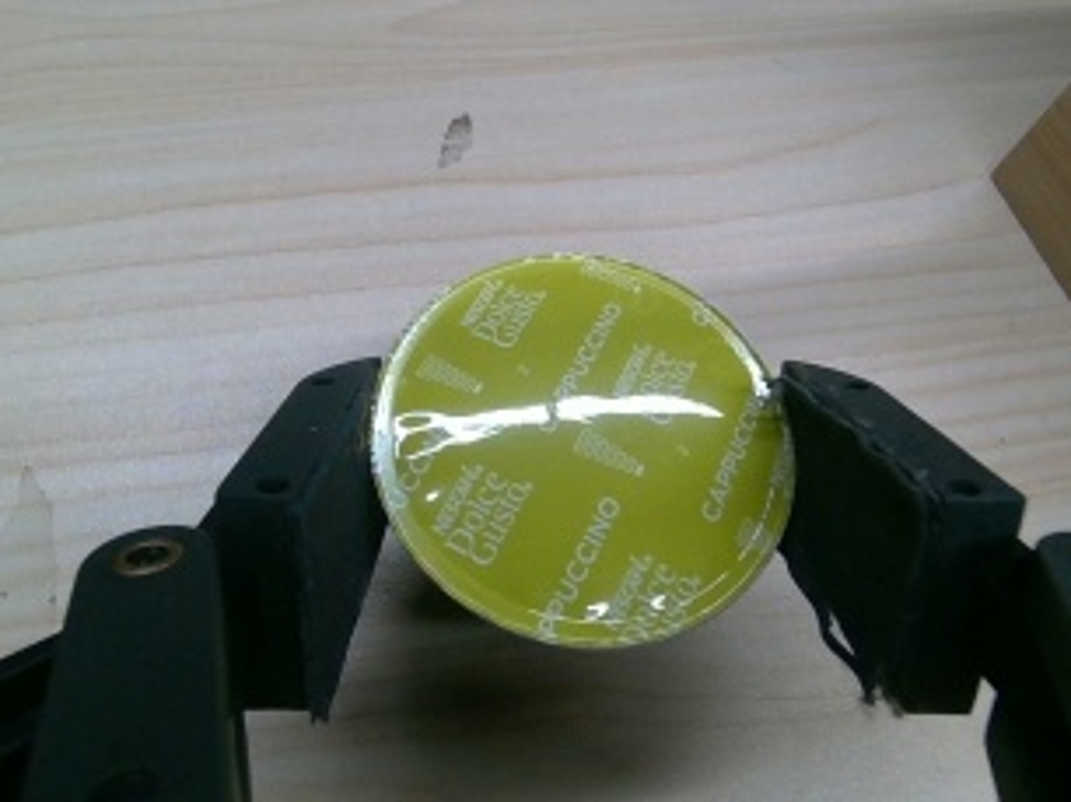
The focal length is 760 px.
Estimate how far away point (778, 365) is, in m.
0.143
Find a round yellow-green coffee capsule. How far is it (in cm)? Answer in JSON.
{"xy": [586, 467], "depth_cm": 8.3}
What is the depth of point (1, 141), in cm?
15.6
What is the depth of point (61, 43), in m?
0.171
